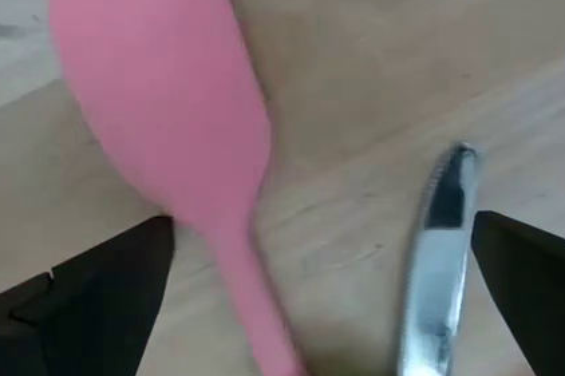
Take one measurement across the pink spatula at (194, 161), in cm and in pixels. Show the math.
True size ≈ 3.4 cm
Endpoints: (130, 183), (270, 137)
Apparent size = √((270 - 130)² + (183 - 137)²) = 147 px
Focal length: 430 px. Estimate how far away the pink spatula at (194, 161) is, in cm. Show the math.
Depth = focal length · true size / apparent size = 430 · 3.4 / 147 = 9.9 cm
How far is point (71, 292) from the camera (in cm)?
6.7
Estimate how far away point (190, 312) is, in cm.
11.3
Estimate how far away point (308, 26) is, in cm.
9.5
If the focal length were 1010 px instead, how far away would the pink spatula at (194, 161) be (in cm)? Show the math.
Depth = focal length · true size / apparent size = 1010 · 3.4 / 147 = 23.4 cm
